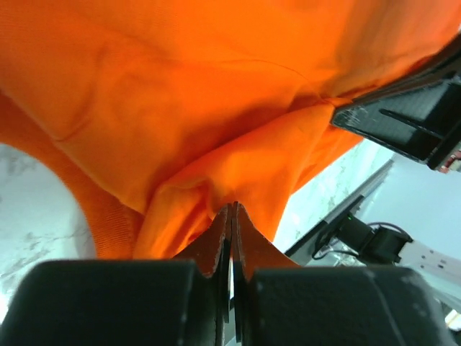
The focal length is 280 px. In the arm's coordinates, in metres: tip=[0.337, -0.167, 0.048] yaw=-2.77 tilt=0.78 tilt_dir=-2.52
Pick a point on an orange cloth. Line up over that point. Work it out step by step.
Orange cloth: pixel (170, 109)
Where the gripper would land: (204, 188)
Error right in the image: about -0.012 m
Error up in the image: about 0.053 m
Image right, in the arm's axes = (cos(yaw), sin(yaw)) = (cos(-2.77), sin(-2.77)) = (-0.932, -0.363)
Image up, in the arm's axes = (-sin(yaw), cos(yaw)) = (0.363, -0.932)
Move = error right * image right + error up * image up = -0.012 * (-0.932, -0.363) + 0.053 * (0.363, -0.932) = (0.030, -0.045) m
New position = tip + move = (0.337, -0.167) + (0.030, -0.045) = (0.367, -0.212) m
Length of the move = sqrt(0.030^2 + (-0.045)^2) = 0.054 m
Lined up to begin with (within 0.02 m)? 0.054 >= 0.02, so no
